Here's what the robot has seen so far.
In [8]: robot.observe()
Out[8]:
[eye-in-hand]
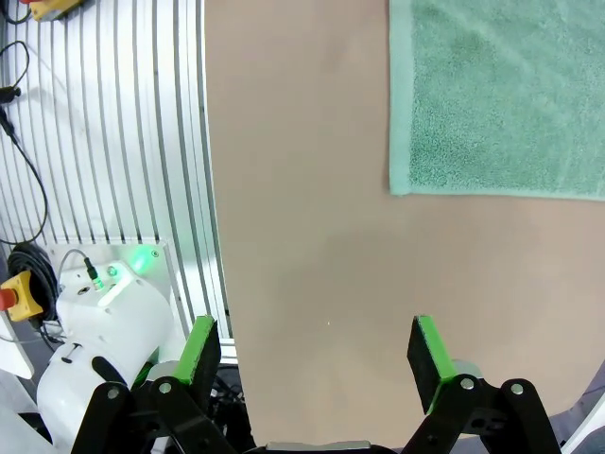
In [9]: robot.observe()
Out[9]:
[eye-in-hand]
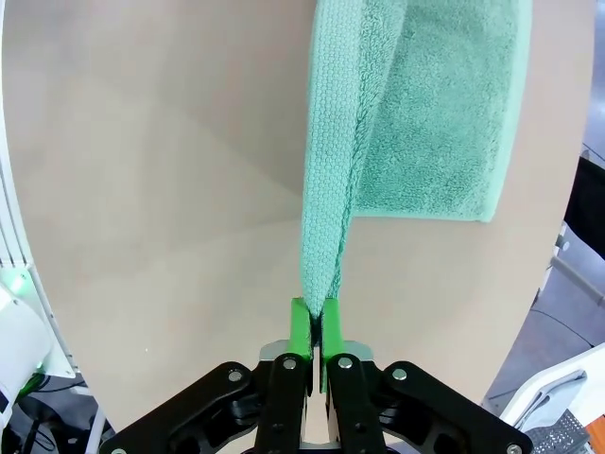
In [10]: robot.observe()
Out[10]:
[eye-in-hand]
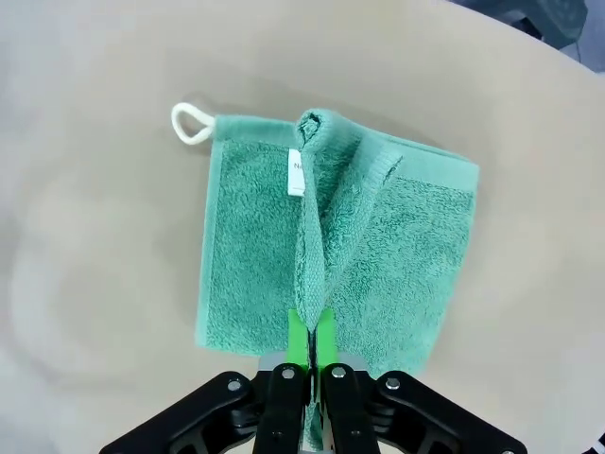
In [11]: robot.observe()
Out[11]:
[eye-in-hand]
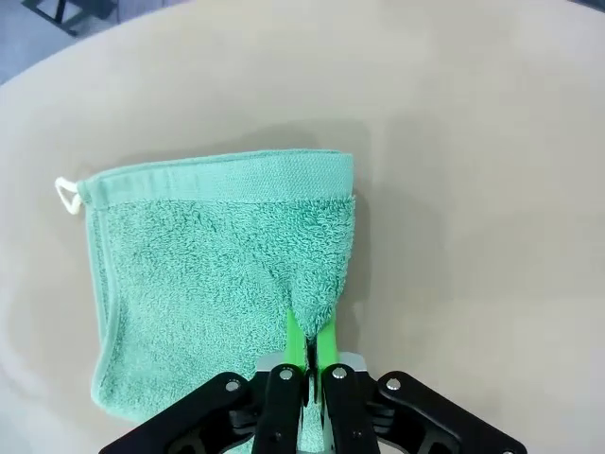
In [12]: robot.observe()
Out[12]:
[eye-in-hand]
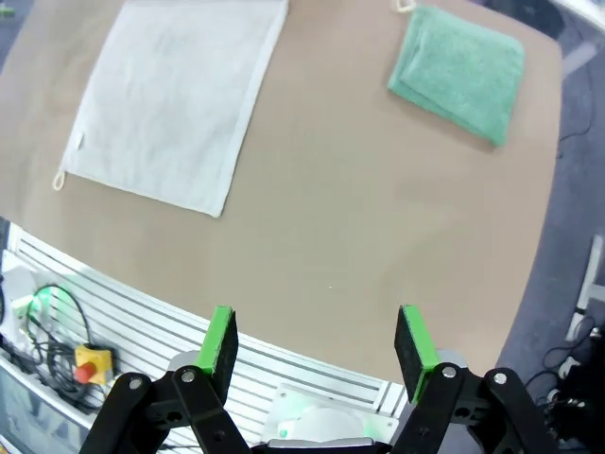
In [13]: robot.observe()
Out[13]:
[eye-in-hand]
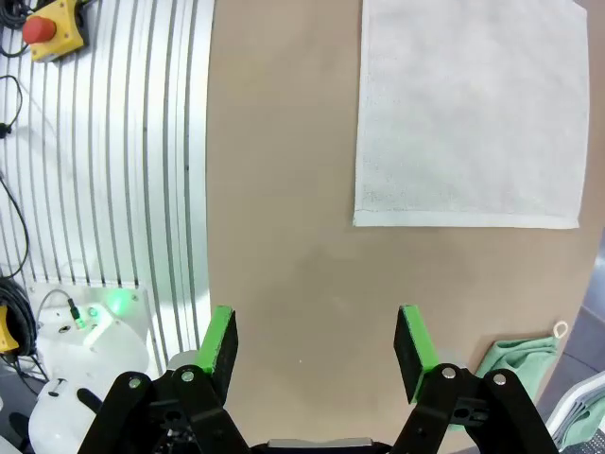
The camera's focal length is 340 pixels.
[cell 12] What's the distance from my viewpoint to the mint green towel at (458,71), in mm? 407 mm
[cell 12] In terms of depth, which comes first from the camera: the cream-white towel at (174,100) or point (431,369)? point (431,369)
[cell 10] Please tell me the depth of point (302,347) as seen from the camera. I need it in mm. 116 mm
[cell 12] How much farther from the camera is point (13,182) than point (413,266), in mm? 93 mm
